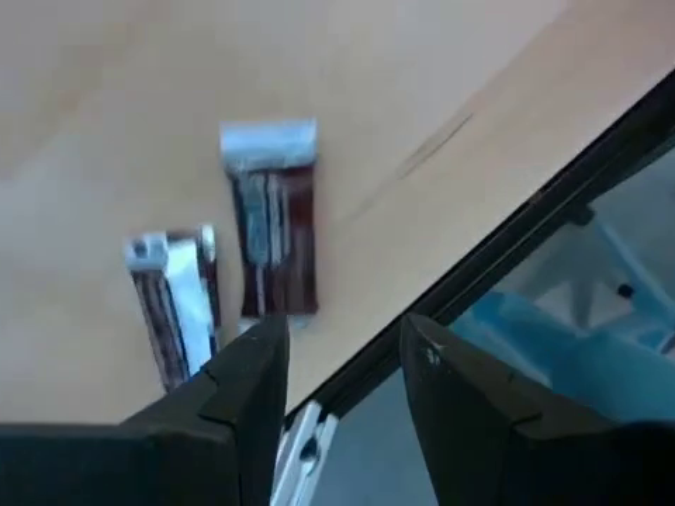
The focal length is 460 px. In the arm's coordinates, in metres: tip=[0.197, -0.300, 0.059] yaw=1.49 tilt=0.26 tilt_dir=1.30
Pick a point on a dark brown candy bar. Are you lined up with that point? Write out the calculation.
Dark brown candy bar: at (169, 257)
Spot straight below the gripper: (292, 245)
Offset right in the picture ≈ -0.043 m
Offset up in the picture ≈ -0.001 m
Picture right, in the arm's axes = (cos(yaw), sin(yaw)) = (cos(1.49), sin(1.49)) = (0.081, 0.997)
Picture up, in the arm's axes = (-sin(yaw), cos(yaw)) = (-0.997, 0.081)
Move = offset right × picture right + offset up × picture up = -0.043 × (0.081, 0.997) + (-0.001) × (-0.997, 0.081) = (-0.002, -0.043) m
Goal = tip + move = (0.197, -0.300) + (-0.002, -0.043) = (0.195, -0.343) m
Length of the move = √((-0.002)² + (-0.043)²) = 0.043 m
Lined up (within 0.02 m)? 0.043 ≥ 0.02, so no
